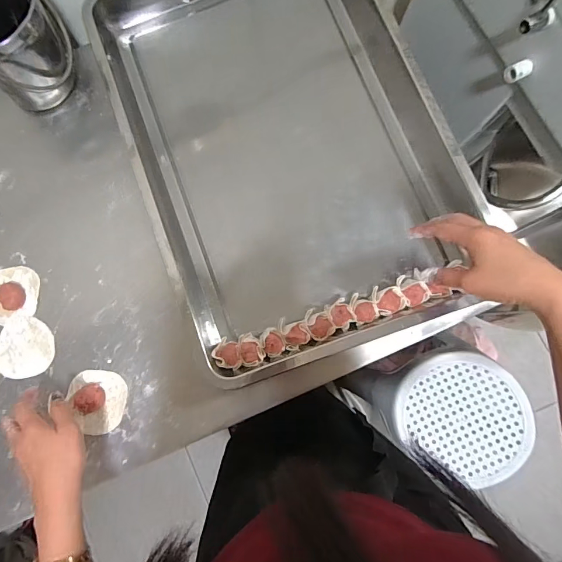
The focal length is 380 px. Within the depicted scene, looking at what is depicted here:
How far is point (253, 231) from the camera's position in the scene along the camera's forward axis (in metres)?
0.529

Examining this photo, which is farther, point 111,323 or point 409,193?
point 409,193

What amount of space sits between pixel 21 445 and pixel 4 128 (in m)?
0.465

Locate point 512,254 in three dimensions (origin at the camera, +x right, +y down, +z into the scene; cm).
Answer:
(20.1, -2.3, 36.7)

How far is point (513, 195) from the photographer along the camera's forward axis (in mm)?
1138

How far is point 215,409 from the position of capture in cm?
48.5

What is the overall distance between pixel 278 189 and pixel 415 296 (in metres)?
0.226

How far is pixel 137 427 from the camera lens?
0.472 m

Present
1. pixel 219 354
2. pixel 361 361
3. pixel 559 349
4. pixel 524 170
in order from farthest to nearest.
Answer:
pixel 524 170 > pixel 361 361 > pixel 219 354 > pixel 559 349

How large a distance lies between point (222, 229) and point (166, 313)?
0.139 m

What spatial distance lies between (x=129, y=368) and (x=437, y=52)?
0.754 meters

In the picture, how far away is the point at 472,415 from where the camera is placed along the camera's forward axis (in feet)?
2.752

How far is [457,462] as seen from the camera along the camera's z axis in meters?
0.818

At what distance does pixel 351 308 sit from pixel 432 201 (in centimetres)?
18.3

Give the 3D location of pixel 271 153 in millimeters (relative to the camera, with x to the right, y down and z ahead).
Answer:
(-16, -179, 543)

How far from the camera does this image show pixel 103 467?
462 mm

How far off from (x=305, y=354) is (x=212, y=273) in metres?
0.165

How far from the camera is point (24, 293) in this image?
1.603ft

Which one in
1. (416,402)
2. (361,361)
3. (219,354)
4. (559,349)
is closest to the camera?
(559,349)

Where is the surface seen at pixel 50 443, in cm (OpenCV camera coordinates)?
(-24.0, 16.9, 36.3)

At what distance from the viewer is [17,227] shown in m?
0.509

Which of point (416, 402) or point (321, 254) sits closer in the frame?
point (321, 254)

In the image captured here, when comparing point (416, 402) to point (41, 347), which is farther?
point (416, 402)
